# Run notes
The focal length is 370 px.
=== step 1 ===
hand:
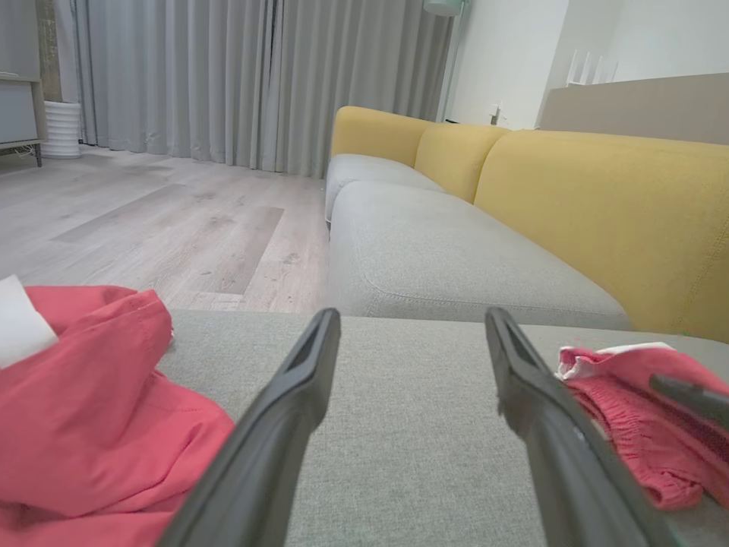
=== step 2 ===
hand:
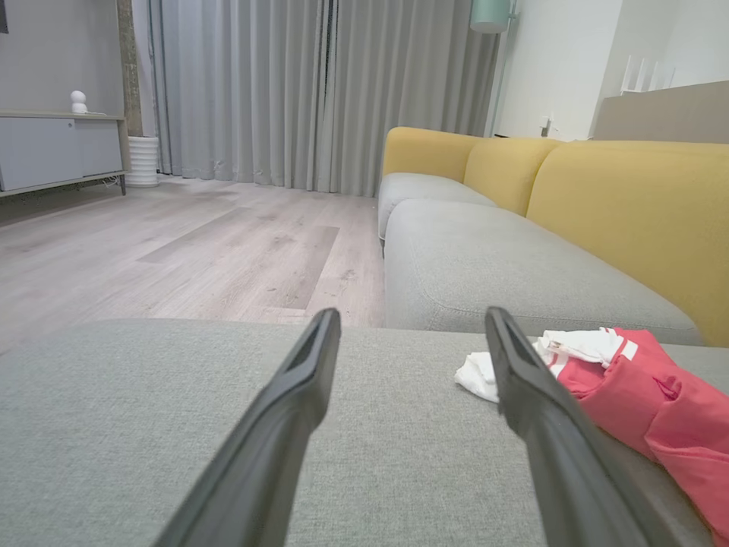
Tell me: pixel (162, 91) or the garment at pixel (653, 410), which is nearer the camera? the garment at pixel (653, 410)
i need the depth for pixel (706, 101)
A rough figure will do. 104 cm
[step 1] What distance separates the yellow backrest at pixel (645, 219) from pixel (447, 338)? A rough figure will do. 63 cm
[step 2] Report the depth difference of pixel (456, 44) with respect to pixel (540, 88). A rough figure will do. 96 cm
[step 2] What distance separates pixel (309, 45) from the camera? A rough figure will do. 325 cm
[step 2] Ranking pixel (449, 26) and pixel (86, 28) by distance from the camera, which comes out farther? pixel (449, 26)
